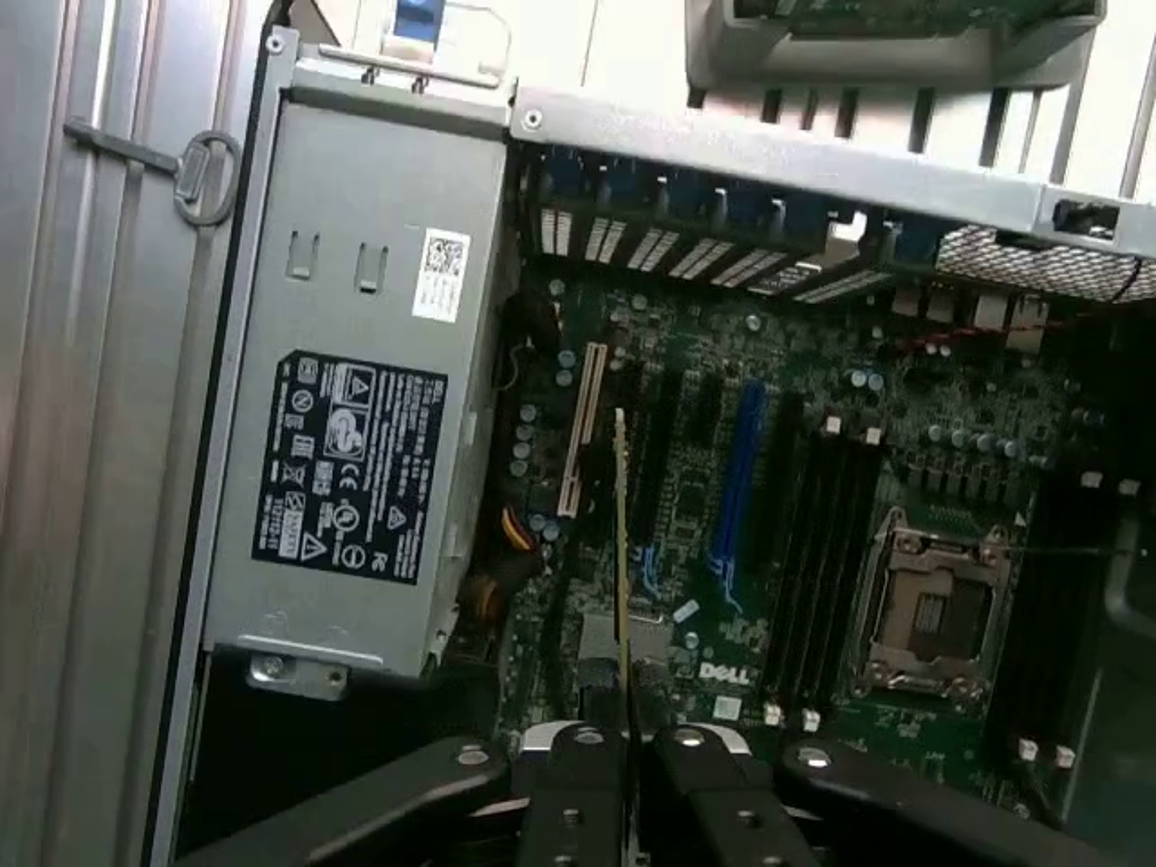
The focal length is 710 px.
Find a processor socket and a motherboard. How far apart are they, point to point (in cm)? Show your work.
Processor socket: at (932, 600), depth ≈ 36.9 cm
Motherboard: at (837, 465), depth ≈ 36.3 cm
Offset in the image plane ≈ 8.9 cm
Depth offset = 36.9 - 36.3 = 0.6 cm
Straight-line distance = sqrt(offset in the image plane^2 + depth offset^2) = sqrt(8.9^2 + 0.6^2) = 8.9 cm
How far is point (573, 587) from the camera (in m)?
0.37
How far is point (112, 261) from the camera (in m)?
0.36
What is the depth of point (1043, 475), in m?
0.37
